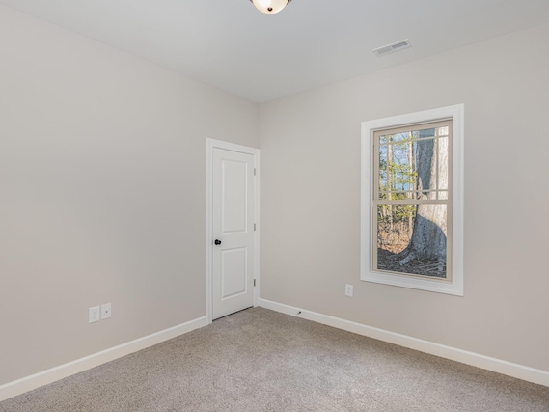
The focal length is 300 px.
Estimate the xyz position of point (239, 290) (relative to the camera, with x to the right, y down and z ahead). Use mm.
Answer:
(-449, 1093, 3881)

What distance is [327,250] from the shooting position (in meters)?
3.49

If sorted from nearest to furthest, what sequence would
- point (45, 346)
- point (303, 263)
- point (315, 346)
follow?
point (45, 346)
point (315, 346)
point (303, 263)

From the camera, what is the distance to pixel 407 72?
9.61 ft

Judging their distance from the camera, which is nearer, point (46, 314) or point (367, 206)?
point (46, 314)

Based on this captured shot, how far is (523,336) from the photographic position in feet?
7.76

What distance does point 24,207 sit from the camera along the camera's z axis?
7.11 ft

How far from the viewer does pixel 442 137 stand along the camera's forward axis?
2.82 metres

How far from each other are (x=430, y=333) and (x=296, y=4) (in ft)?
9.67

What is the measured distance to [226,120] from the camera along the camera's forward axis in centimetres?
368

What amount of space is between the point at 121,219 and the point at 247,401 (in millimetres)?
1828

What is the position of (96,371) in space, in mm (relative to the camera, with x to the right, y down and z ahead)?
(-1438, 1336, 2416)

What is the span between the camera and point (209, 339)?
3057 millimetres

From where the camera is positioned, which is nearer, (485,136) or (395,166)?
(485,136)

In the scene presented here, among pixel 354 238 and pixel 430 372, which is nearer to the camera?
pixel 430 372

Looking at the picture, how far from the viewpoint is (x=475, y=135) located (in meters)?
2.56

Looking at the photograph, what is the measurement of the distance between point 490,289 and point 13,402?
3631 millimetres

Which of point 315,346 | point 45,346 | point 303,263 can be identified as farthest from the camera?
point 303,263

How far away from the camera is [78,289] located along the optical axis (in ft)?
7.99

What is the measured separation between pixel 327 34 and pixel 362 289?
246cm

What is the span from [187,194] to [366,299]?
7.23ft

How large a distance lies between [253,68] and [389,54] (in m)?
1.30

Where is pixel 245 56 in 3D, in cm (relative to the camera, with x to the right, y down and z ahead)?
(-27, -140, 282)
